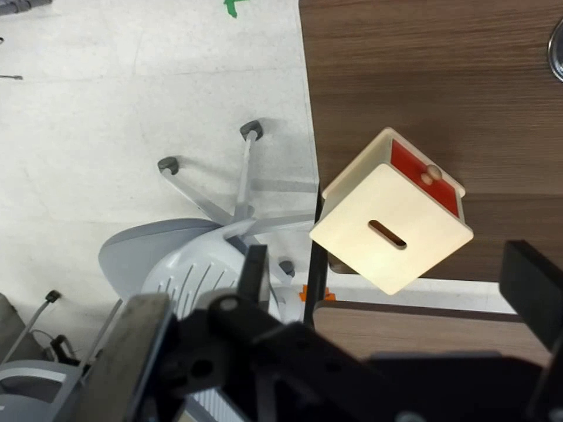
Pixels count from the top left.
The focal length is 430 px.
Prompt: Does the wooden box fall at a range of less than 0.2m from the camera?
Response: no

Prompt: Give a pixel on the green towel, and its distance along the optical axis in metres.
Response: This photo doesn't show any green towel.

